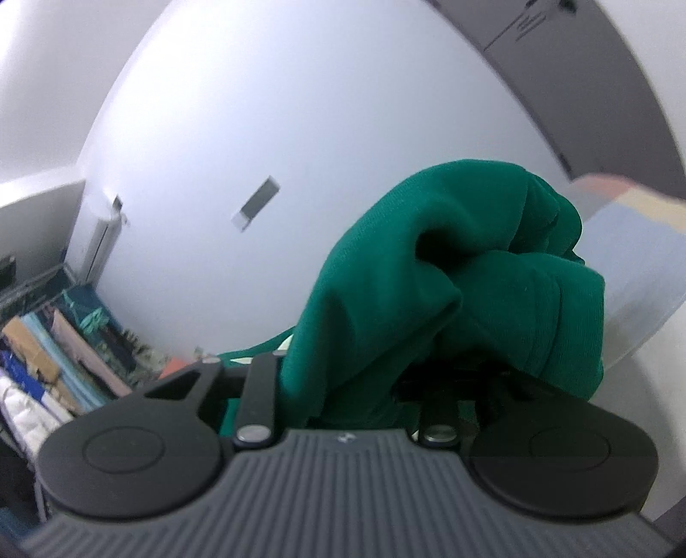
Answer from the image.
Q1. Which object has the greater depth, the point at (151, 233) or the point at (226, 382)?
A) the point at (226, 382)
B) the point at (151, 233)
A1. B) the point at (151, 233)

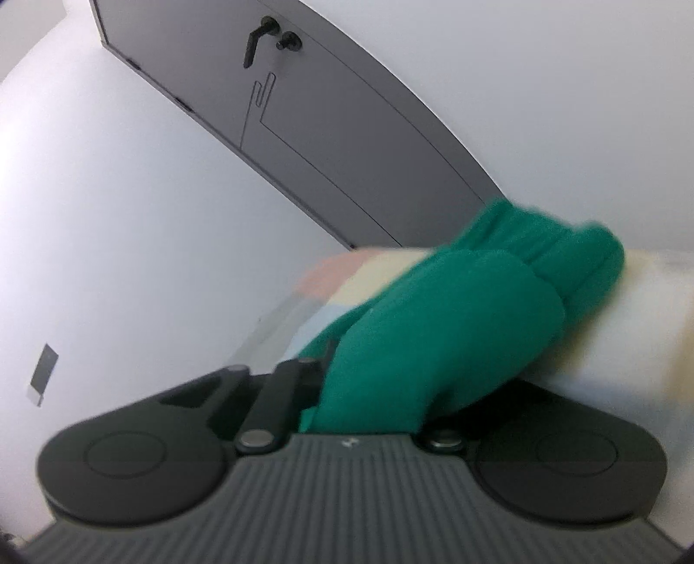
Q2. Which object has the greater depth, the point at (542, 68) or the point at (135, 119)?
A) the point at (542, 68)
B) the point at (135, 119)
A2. B) the point at (135, 119)

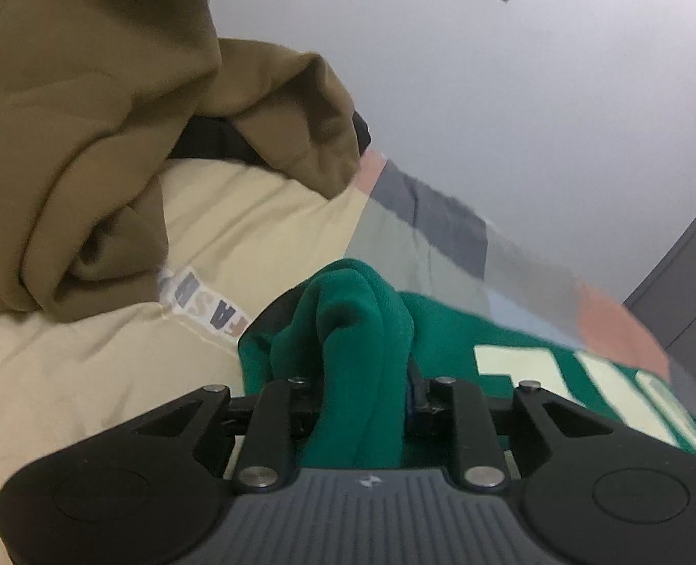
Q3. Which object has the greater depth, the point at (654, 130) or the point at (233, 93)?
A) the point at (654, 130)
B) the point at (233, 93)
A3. A) the point at (654, 130)

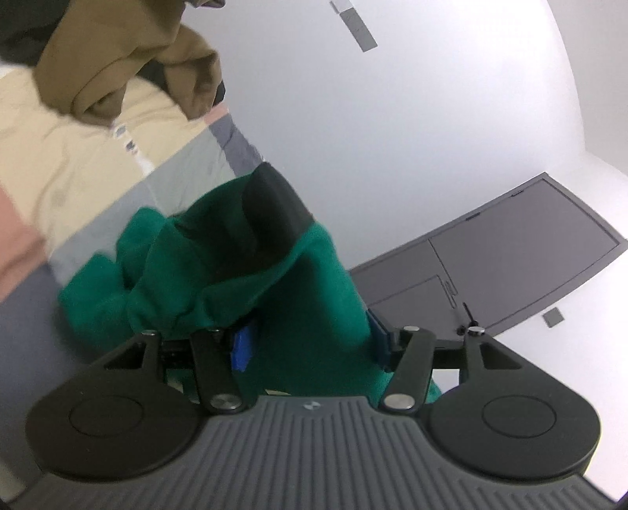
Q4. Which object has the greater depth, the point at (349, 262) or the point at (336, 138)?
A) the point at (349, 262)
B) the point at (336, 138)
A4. A) the point at (349, 262)

